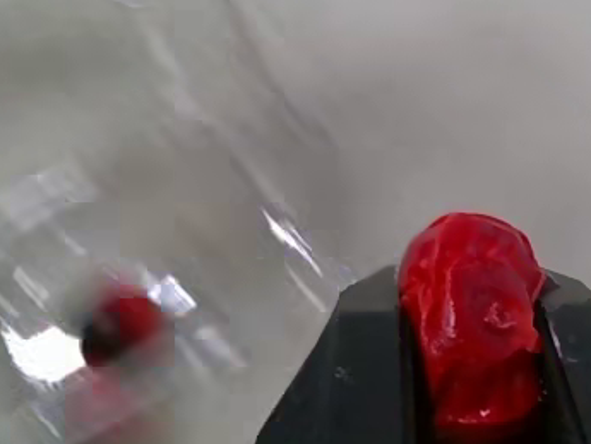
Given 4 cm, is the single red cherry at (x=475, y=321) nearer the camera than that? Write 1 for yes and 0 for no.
0

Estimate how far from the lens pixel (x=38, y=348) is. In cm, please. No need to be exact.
about 27 cm

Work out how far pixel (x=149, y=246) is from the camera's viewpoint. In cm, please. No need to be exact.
about 29 cm

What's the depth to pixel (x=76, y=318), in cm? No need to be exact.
about 28 cm

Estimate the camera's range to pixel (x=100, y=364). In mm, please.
about 263 mm

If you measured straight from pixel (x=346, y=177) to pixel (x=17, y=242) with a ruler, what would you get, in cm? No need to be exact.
about 14 cm

